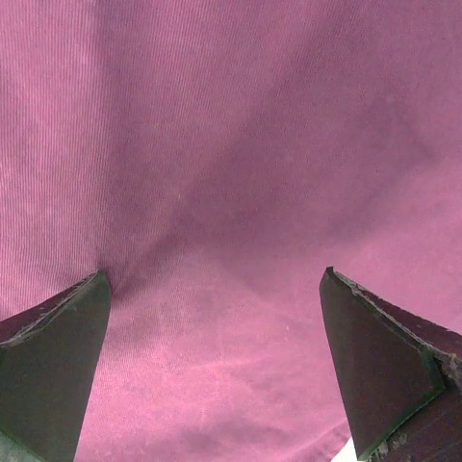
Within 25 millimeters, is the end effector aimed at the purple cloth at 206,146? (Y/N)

N

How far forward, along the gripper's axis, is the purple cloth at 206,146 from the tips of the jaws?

22 millimeters

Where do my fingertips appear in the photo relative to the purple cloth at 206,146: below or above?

below

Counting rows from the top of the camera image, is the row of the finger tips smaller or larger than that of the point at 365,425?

smaller

